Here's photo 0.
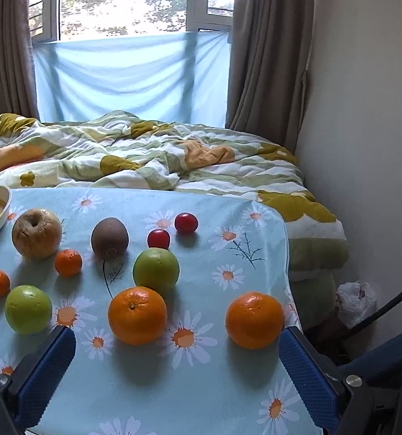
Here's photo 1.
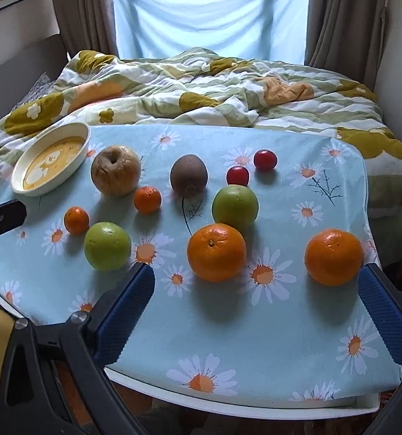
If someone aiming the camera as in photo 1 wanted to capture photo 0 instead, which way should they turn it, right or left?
Right.
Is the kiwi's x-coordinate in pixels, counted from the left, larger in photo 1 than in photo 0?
Yes.
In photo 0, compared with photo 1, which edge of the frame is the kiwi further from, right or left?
Right.
